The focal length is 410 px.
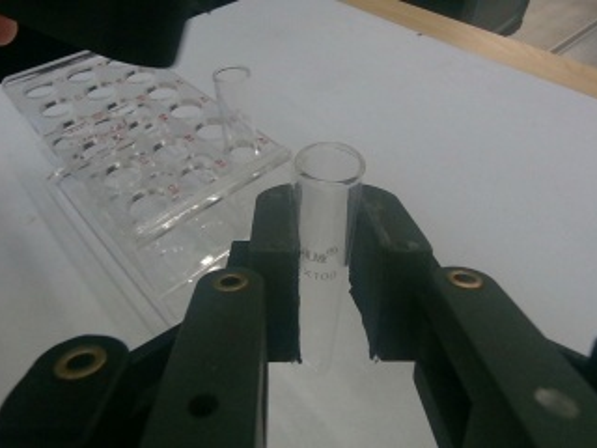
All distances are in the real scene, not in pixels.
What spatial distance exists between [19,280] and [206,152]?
13.5 cm

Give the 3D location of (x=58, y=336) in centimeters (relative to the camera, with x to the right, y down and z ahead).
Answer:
(-12.0, 5.6, 20.0)

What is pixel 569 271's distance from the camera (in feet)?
0.736

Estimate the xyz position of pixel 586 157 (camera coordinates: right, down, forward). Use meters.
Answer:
(0.204, -0.047, 0.287)

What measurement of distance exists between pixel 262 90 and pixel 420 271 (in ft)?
0.989

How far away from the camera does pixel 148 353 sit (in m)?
0.065

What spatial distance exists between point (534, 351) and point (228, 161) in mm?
145

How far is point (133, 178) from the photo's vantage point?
0.176m

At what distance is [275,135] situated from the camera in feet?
1.006

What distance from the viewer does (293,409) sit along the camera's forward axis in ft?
0.582

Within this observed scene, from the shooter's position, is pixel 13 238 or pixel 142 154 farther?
pixel 13 238

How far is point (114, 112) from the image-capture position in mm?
209

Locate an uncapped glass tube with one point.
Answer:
(327,232)

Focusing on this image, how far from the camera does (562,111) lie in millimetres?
325

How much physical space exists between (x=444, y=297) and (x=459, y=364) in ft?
0.039

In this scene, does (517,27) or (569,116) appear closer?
(569,116)

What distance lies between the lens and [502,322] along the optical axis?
0.207ft

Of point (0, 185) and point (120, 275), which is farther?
point (0, 185)
